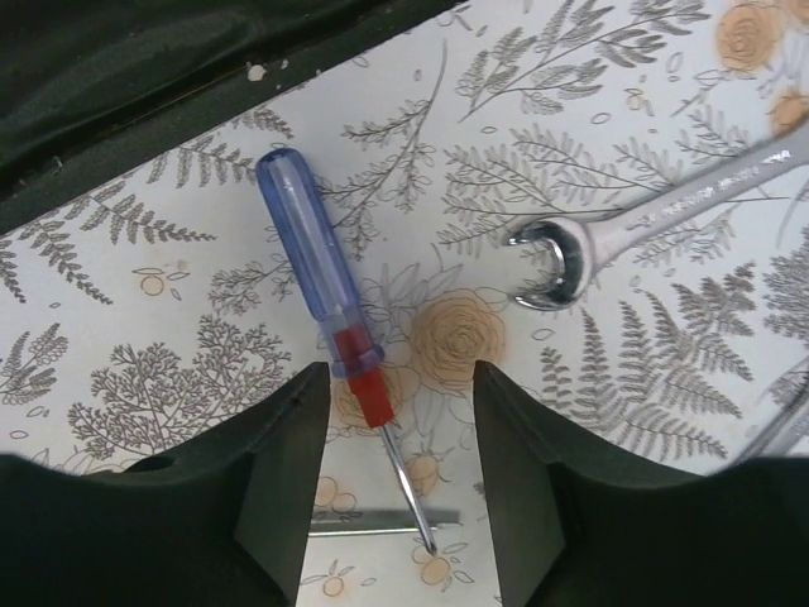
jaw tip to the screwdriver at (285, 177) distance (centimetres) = 7.9
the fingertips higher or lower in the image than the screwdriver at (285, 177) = lower
